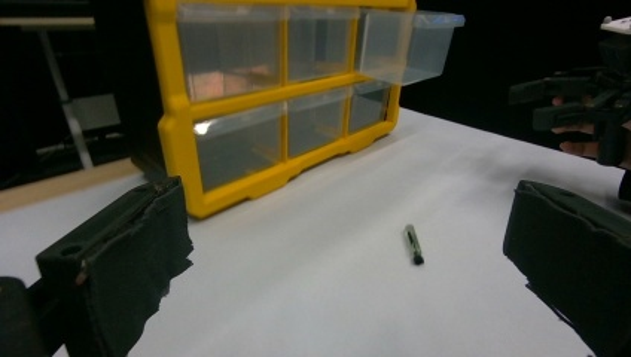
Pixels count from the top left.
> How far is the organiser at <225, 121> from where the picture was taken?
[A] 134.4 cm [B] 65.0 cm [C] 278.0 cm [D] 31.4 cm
D
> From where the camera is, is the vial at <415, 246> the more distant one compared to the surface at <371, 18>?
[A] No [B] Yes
A
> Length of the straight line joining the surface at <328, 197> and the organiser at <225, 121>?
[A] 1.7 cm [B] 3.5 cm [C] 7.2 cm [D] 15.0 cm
D
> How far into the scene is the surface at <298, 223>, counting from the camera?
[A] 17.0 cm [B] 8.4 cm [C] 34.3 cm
C
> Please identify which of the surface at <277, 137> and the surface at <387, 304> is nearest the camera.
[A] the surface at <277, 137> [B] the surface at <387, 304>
B
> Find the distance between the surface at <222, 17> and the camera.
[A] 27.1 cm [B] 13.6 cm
A
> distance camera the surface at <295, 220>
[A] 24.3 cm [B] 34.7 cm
B
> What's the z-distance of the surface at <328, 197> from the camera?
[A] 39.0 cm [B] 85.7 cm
A
